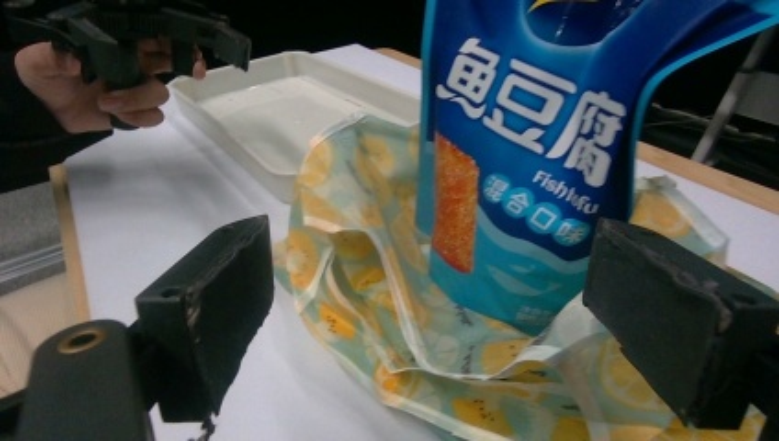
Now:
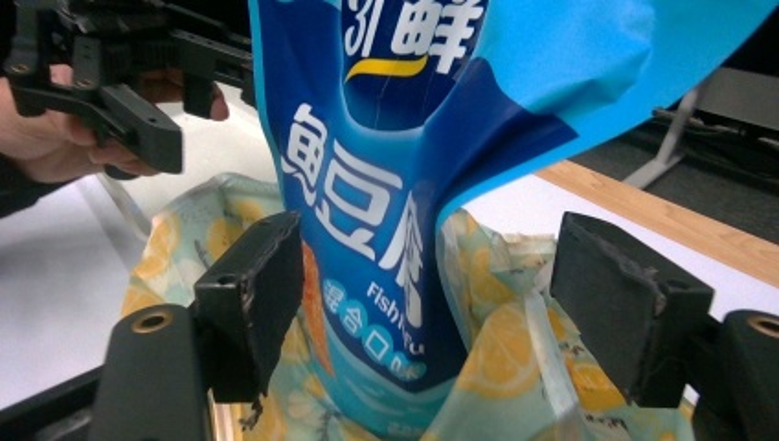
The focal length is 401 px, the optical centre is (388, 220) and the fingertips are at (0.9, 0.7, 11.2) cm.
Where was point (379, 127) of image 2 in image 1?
[561, 43]
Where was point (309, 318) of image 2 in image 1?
[448, 226]
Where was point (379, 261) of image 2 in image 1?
[546, 154]
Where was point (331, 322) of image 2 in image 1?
[488, 212]
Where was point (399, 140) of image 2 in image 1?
[577, 53]
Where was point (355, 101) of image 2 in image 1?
[541, 23]
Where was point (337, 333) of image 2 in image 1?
[493, 221]
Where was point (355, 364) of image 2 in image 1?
[509, 245]
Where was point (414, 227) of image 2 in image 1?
[596, 114]
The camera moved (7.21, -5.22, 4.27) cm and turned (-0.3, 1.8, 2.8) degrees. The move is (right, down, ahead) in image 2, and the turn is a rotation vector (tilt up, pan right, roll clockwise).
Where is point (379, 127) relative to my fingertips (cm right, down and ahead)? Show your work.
Match in image 1: (561, 43)
Lens distortion: small
Without the rotation = (561, 43) rotated by (0.3, -1.8, -2.8) degrees = (538, 35)
Disparity in x = 538 - 379 = 159 px
Pixels from centre = 538 - 388 = 150 px
Depth = (focal length * move right - pixels from centre * move ahead) / disparity = (401 * 7.21 - 150 * 4.27) / 159 = (2891.21 - 640.5) / 159 = 2250.71 / 159 = 14.2 cm
Right of the camera = (x - centre x) * depth / focal length = (379 - 388) * 14.2 / 401 = -0.3 cm
Down from the camera = (y - centre y) * depth / focal length = (127 - 220) * 14.2 / 401 = -3.3 cm
From the fingertips = (right, down, depth) - fingertips = (-0.3, -3.3, 14.2) - (0.9, 0.7, 11.2) = (-1.2, -4.0, 3.0) cm
Between the fingers? no
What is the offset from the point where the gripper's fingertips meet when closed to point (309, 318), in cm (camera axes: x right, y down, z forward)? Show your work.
Match in image 1: (448, 226)
Lens distortion: small
Without the rotation = (448, 226) rotated by (0.3, -1.8, -2.8) degrees = (435, 221)
Disparity in x = 435 - 309 = 126 px
Pixels from centre = 435 - 388 = 47 px
Depth = (focal length * move right - pixels from centre * move ahead) / disparity = (401 * 7.21 - 47 * 4.27) / 126 = (2891.21 - 200.69) / 126 = 2690.52 / 126 = 21.4 cm
Right of the camera = (x - centre x) * depth / focal length = (309 - 388) * 21.4 / 401 = -4.2 cm
Down from the camera = (y - centre y) * depth / focal length = (318 - 220) * 21.4 / 401 = 5.2 cm
From the fingertips = (right, down, depth) - fingertips = (-4.2, 5.2, 21.4) - (0.9, 0.7, 11.2) = (-5.1, 4.5, 10.2) cm
Between the fingers? no
